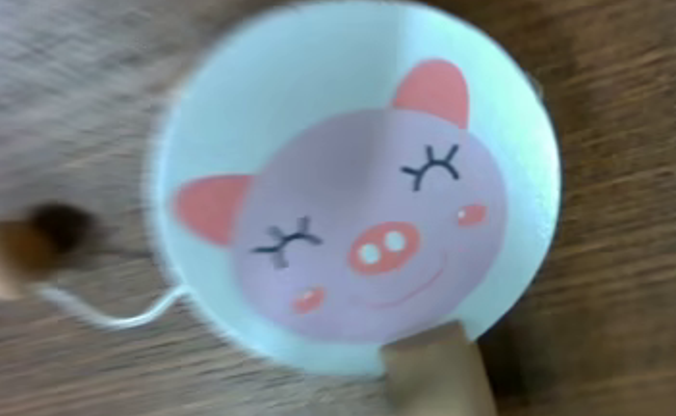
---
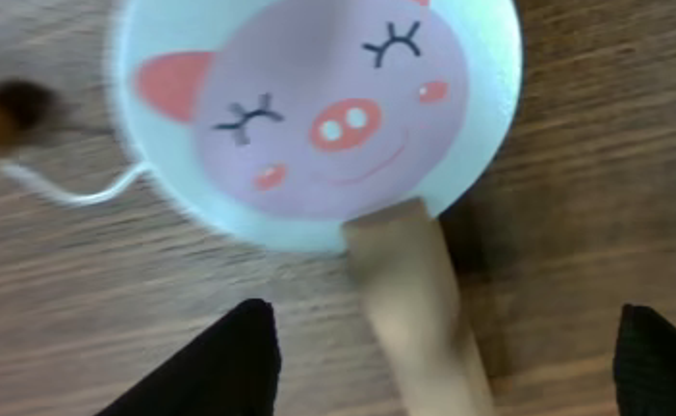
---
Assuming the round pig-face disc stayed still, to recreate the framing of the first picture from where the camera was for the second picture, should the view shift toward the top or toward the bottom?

toward the top

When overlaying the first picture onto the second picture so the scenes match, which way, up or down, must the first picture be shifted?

up

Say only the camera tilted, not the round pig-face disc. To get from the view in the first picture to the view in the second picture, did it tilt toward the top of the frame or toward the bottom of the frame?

toward the bottom of the frame

